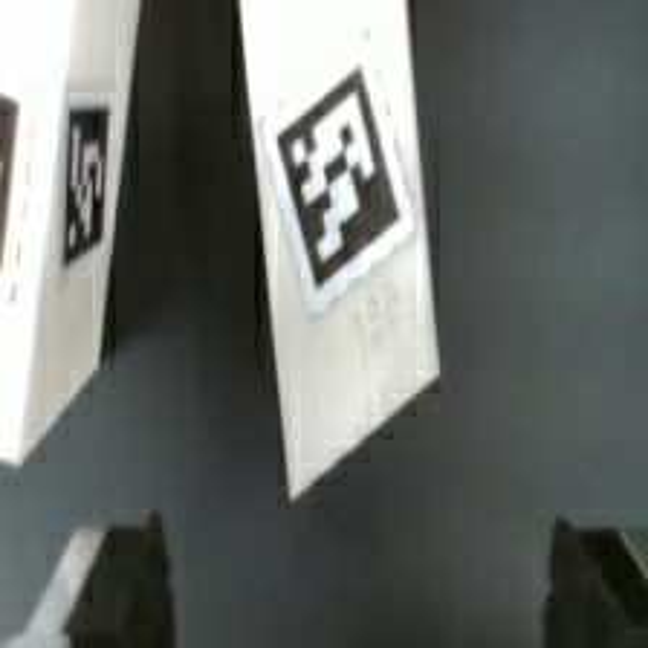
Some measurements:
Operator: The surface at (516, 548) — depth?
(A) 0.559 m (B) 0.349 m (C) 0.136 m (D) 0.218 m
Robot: (C) 0.136 m
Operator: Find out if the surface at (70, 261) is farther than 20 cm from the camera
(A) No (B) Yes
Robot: (A) No
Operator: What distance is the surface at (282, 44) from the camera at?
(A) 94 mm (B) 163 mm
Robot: (A) 94 mm
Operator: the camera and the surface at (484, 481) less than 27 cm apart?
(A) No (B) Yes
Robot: (B) Yes
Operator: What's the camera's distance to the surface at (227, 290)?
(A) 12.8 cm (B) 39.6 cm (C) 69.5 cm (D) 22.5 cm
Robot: (A) 12.8 cm
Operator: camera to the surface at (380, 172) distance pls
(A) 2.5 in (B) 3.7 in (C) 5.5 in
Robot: (B) 3.7 in
